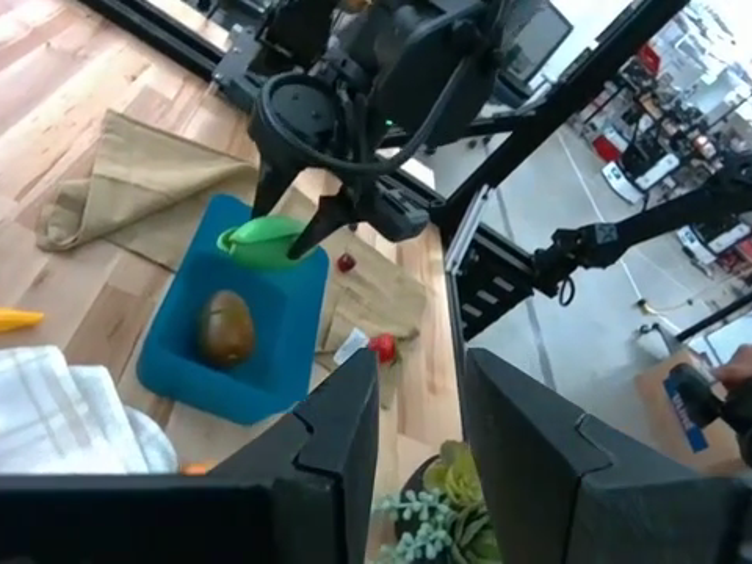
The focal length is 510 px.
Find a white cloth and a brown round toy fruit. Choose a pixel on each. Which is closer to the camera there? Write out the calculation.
White cloth: at (2, 412), depth: about 29.8 cm
Brown round toy fruit: at (226, 318), depth: about 41.3 cm
Depths: 29.8 < 41.3
Closer: white cloth
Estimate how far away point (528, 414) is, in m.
0.075
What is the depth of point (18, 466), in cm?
29.1
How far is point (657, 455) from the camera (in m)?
0.063
